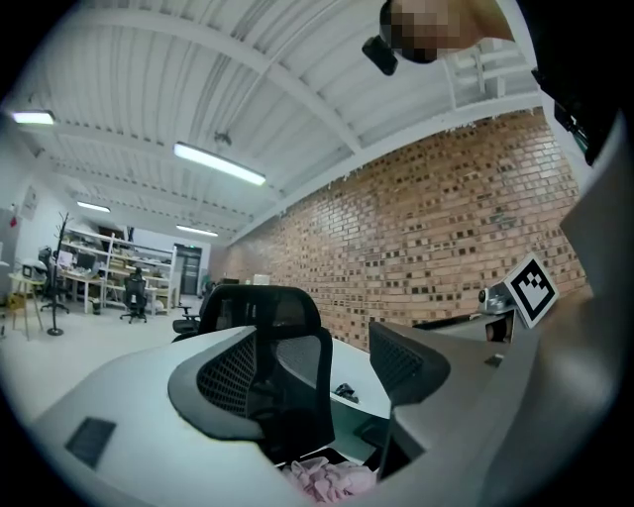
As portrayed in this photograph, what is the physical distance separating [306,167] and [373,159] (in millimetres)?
1131

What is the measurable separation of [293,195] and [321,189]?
674mm

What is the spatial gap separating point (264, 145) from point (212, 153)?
0.70m

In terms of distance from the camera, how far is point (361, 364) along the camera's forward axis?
1024 millimetres

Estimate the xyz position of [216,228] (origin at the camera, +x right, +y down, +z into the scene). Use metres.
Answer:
(-3.223, -0.751, 4.386)

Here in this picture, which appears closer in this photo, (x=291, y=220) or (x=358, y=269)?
(x=358, y=269)

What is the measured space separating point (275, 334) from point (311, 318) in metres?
0.12

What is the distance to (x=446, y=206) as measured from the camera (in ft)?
2.96

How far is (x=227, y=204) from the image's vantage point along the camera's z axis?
10.657ft

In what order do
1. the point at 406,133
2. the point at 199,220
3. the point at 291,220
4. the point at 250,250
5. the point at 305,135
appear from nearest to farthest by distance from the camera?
the point at 406,133 → the point at 305,135 → the point at 291,220 → the point at 250,250 → the point at 199,220

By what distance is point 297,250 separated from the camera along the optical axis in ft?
6.88

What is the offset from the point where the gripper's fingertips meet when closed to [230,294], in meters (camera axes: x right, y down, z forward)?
(-0.236, 0.066, 0.257)

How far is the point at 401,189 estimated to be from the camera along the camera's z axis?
3.891ft

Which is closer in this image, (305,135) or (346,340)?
(346,340)

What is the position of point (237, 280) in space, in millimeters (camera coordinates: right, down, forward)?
(-1883, 730, 3381)

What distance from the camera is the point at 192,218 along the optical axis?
145.25 inches

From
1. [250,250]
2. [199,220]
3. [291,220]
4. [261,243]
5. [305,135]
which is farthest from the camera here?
[199,220]

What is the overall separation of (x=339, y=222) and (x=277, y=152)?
1.36 m

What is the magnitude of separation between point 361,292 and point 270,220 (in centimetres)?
229.8

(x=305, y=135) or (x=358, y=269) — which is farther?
(x=305, y=135)

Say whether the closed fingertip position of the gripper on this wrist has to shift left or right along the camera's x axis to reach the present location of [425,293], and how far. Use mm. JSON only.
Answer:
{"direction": "right", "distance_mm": 809}

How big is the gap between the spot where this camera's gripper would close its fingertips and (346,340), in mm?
1479

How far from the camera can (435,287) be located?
0.89m

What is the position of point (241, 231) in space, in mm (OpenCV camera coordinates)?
(-2257, -612, 4326)

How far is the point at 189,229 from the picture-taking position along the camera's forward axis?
3476 millimetres

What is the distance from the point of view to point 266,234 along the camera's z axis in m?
2.92

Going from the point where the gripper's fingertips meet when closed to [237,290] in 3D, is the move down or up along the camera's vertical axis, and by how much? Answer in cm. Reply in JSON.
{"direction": "down", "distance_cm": 6.0}
